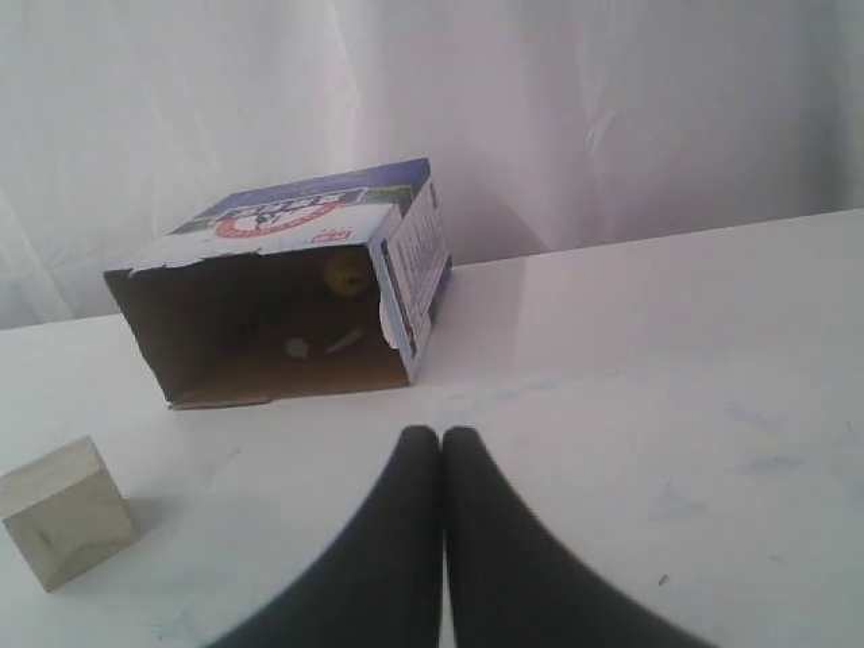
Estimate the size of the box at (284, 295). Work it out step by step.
Real size ≈ 32.6 cm
Opposite edges: (130, 324), (450, 265)
Size in pixels = sqrt((450 - 130)^2 + (324 - 265)^2) = 325 px
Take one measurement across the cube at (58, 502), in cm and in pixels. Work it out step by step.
Real size ≈ 8.0 cm
Opposite edges: (36, 459), (91, 566)
Size in pixels = sqrt((91 - 36)^2 + (566 - 459)^2) = 120 px
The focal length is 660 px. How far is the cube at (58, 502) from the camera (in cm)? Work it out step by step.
Distance = focal length * real size / size in pixels = 660 * 8.0 / 120 = 44.0 cm
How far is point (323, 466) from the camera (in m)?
0.496
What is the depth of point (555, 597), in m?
0.068
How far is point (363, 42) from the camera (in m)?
0.692
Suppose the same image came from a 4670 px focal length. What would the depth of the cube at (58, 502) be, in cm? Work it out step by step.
Distance = focal length * real size / size in pixels = 4670 * 8.0 / 120 = 311.3 cm
